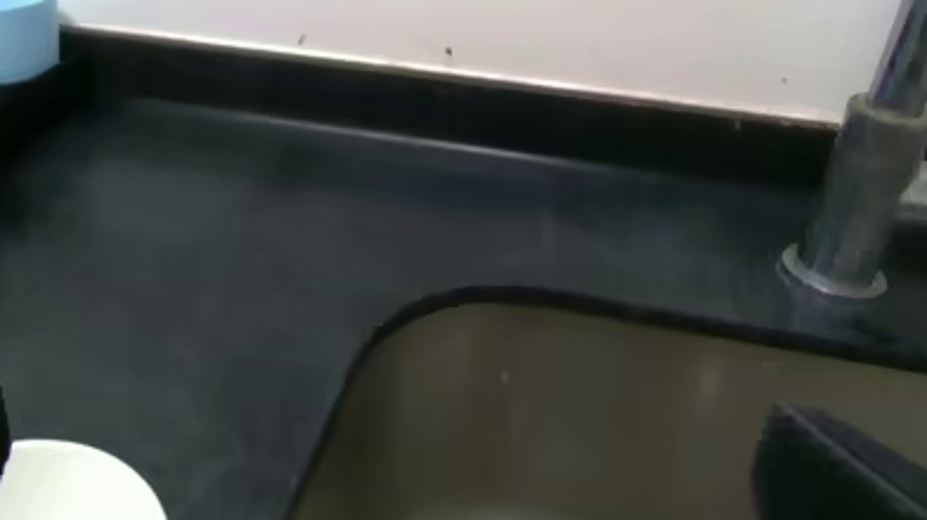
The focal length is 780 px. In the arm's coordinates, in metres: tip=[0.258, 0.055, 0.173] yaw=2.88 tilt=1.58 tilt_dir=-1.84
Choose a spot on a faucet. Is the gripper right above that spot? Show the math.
Faucet: pixel (890, 190)
Going straight down, the gripper lands: below the picture
Gap right in the picture ≈ 0.231 m
Gap up in the picture ≈ 0.235 m
Picture right, in the arm's axes = (cos(yaw), sin(yaw)) = (cos(2.88), sin(2.88)) = (-0.966, 0.259)
Picture up, in the arm's axes = (-sin(yaw), cos(yaw)) = (-0.259, -0.966)
Move = gap right · picture right + gap up · picture up = 0.231 · (-0.966, 0.259) + 0.235 · (-0.259, -0.966) = (-0.284, -0.167) m
Target = tip + move = (0.258, 0.055) + (-0.284, -0.167) = (-0.026, -0.112) m
Distance to move = √((-0.284)² + (-0.167)²) = 0.329 m
Lined up (within 0.02 m)? 0.329 ≥ 0.02, so no
